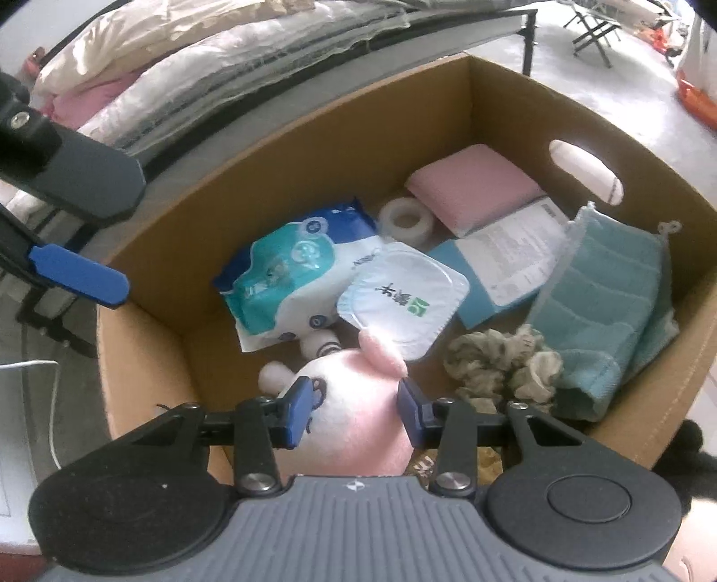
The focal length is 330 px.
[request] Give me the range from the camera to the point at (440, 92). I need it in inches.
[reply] 9.7 in.
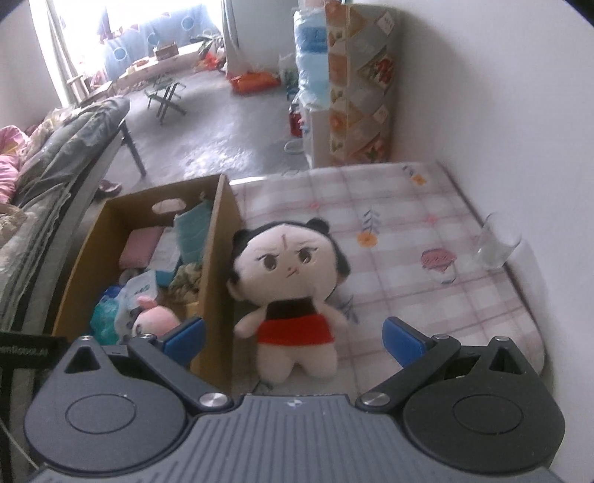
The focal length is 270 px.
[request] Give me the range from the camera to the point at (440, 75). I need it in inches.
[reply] 19.4 in.
